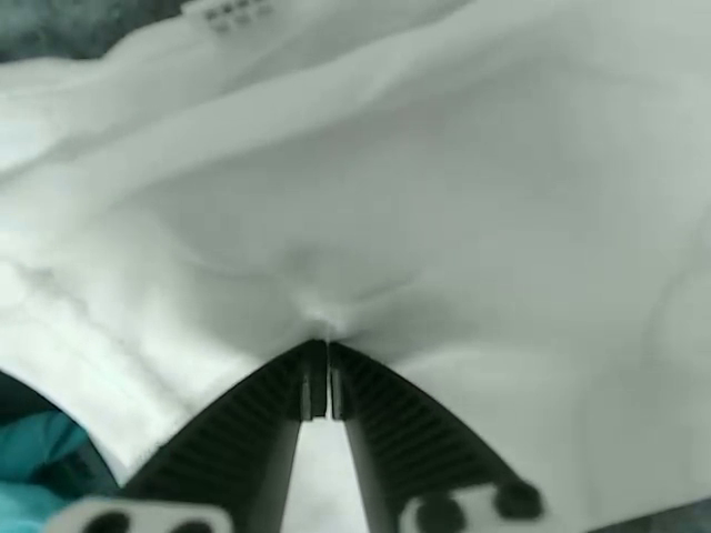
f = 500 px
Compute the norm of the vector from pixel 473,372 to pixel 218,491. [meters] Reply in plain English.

The distance from pixel 473,372 to pixel 218,491 is 0.09 meters.

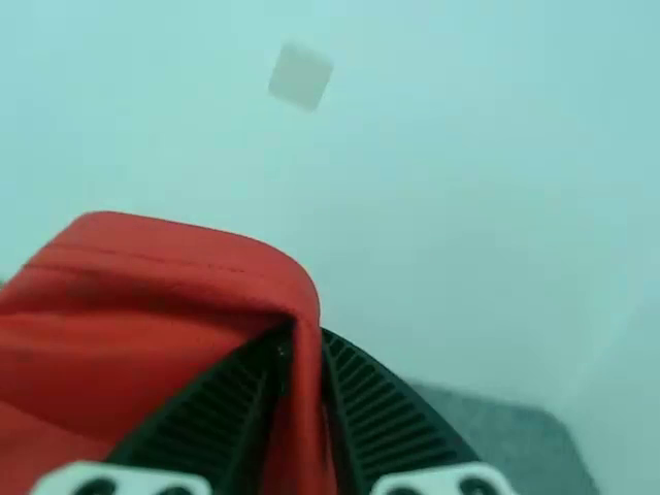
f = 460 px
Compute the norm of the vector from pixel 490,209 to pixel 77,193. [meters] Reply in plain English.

The distance from pixel 490,209 to pixel 77,193 is 0.49 meters.

